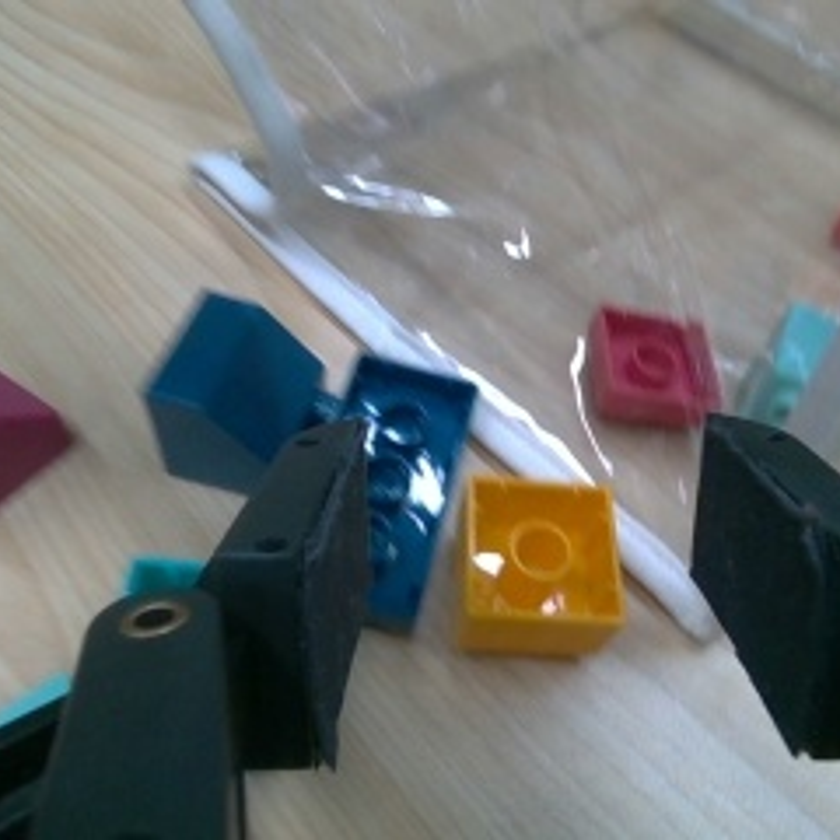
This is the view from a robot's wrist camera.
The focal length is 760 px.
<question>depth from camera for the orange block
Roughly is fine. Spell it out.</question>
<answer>Six inches.</answer>
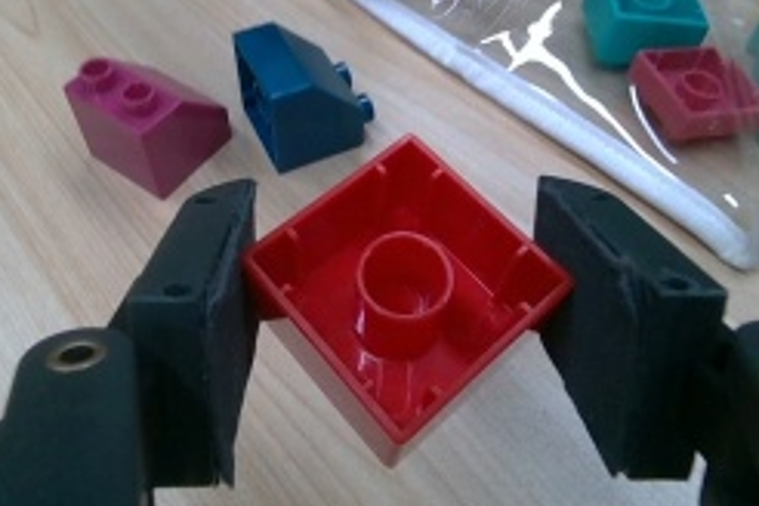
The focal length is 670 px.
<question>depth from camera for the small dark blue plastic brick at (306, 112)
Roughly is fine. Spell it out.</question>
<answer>Seven inches.</answer>
